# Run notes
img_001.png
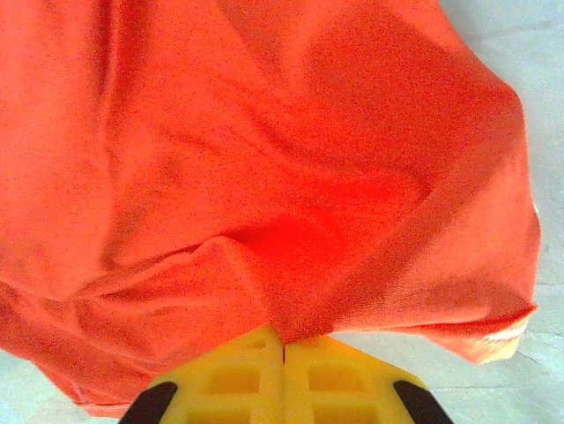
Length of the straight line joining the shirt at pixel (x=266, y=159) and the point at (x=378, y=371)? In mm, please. 93 millimeters.
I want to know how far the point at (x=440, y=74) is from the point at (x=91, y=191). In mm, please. 162 millimeters.
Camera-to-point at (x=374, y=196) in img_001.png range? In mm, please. 129 millimeters.
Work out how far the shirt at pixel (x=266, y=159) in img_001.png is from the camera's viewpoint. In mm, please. 139 millimeters.
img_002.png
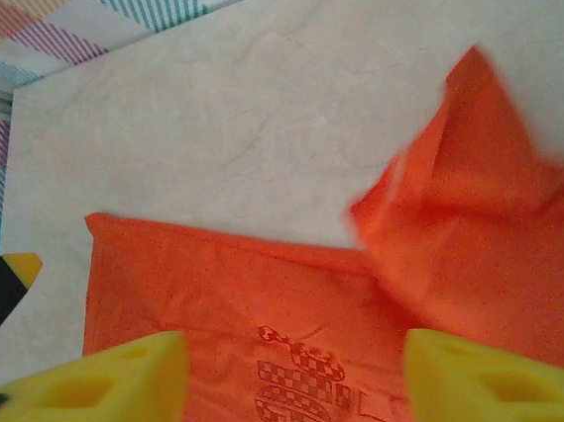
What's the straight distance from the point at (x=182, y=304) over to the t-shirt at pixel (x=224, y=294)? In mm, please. 53 millimeters.
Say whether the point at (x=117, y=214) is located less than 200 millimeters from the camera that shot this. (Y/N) N.
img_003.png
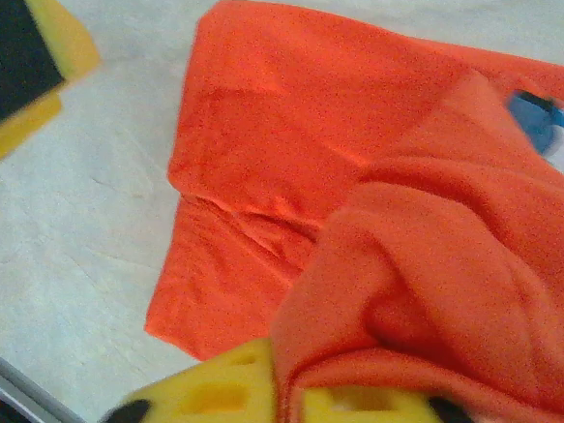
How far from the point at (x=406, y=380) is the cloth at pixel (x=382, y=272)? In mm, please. 21 millimeters.
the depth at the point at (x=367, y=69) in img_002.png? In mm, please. 270 millimeters.
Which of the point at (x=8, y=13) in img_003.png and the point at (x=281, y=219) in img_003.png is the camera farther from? The point at (x=281, y=219) in img_003.png.
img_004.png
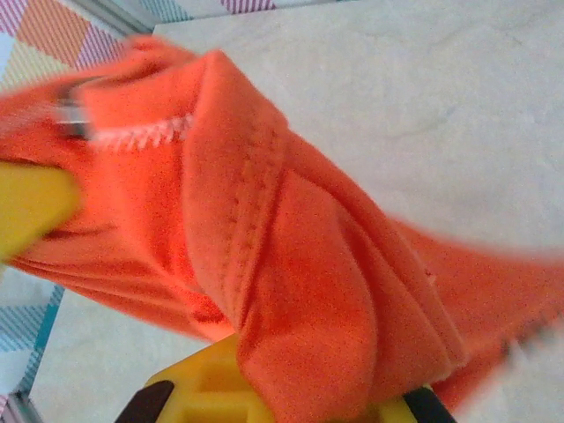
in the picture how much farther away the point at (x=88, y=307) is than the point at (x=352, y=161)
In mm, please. 213 millimeters.
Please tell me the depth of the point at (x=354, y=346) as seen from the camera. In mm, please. 65 millimeters.
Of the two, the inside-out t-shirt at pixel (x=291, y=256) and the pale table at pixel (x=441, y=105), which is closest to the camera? The inside-out t-shirt.
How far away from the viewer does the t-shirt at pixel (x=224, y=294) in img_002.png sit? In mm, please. 333 millimeters.
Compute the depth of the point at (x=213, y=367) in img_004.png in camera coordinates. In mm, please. 70 millimeters.
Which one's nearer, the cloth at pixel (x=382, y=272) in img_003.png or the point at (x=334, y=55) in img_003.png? The cloth at pixel (x=382, y=272) in img_003.png.
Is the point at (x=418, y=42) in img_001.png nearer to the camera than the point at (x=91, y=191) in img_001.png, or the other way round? The point at (x=418, y=42) in img_001.png.
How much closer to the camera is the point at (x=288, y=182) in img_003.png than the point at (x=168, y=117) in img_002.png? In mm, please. 183 millimeters.
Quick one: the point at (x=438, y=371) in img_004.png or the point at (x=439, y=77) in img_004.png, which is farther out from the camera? The point at (x=439, y=77) in img_004.png.
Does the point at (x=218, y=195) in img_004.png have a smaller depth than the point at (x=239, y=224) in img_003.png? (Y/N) Y.
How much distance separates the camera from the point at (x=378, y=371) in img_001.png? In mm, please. 66 millimeters.
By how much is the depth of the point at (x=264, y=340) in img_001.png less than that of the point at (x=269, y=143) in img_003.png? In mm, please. 132 millimeters.
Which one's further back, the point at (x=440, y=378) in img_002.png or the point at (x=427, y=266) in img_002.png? The point at (x=427, y=266) in img_002.png.
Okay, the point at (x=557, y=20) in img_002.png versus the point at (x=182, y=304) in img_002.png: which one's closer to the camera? The point at (x=557, y=20) in img_002.png.
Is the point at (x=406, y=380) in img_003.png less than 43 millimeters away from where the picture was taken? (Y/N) N.
